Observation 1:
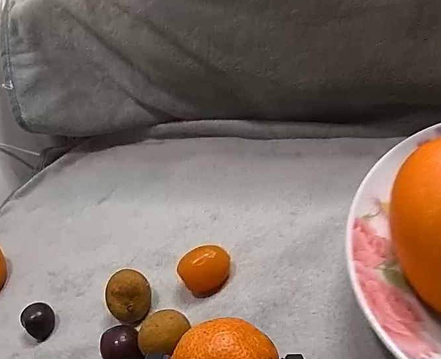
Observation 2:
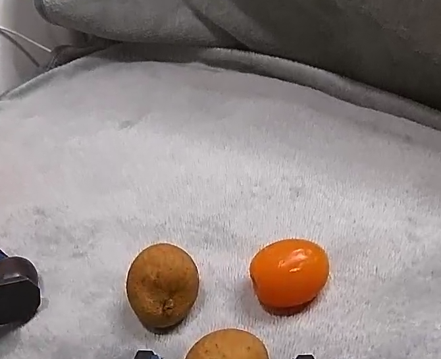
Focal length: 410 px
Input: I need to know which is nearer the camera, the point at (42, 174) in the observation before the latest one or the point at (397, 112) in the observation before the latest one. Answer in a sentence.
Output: Between the point at (42, 174) in the observation before the latest one and the point at (397, 112) in the observation before the latest one, the one closer to the camera is the point at (397, 112) in the observation before the latest one.
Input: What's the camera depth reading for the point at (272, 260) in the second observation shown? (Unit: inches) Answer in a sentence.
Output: Along the camera's viewing axis, the point at (272, 260) in the second observation shown is 5.3 inches out.
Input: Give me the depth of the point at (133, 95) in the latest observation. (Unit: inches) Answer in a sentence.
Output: The point at (133, 95) in the latest observation sits 11.3 inches from the camera.
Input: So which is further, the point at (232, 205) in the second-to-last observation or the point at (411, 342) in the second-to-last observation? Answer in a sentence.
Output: Of the two, the point at (232, 205) in the second-to-last observation and the point at (411, 342) in the second-to-last observation, the farther is the point at (232, 205) in the second-to-last observation.
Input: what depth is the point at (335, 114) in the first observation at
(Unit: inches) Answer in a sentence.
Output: Along the camera's viewing axis, the point at (335, 114) in the first observation is 11.4 inches out.
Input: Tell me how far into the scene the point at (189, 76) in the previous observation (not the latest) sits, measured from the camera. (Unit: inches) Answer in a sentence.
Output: The point at (189, 76) in the previous observation (not the latest) has a depth from the camera of 12.9 inches.
